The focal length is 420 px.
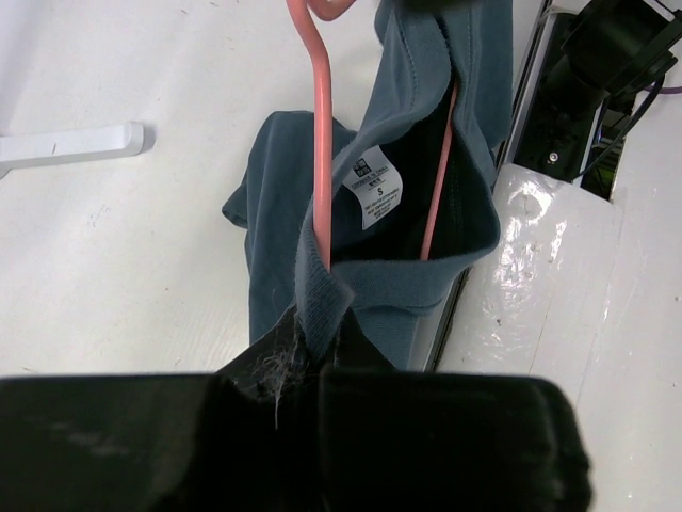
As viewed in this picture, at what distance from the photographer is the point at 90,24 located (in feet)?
1.623

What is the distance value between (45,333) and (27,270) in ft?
0.236

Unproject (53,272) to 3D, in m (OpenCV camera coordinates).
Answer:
(-0.309, 0.014, 0.445)

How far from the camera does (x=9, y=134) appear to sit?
0.471 meters

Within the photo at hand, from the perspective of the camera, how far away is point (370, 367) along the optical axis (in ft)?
0.277

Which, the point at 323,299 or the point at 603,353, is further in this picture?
the point at 603,353

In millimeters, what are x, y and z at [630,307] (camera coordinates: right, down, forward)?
(311, 51, 445)

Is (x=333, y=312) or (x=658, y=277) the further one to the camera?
(x=658, y=277)

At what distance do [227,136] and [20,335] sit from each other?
304 millimetres

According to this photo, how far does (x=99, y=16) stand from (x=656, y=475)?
0.797 m

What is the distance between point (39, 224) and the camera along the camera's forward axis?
0.454 m

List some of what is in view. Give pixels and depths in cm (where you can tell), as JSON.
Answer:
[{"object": "white label", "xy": [375, 192], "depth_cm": 17.2}, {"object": "hanger wire", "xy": [322, 139]}, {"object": "collar", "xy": [320, 304], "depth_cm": 10.7}]

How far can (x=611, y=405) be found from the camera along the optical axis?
430 millimetres

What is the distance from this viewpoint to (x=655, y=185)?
18.39 inches

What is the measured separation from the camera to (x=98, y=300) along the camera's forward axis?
1.446ft

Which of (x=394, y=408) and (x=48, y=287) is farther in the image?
(x=48, y=287)

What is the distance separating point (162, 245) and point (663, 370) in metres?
0.548

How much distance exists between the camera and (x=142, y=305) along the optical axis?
440mm
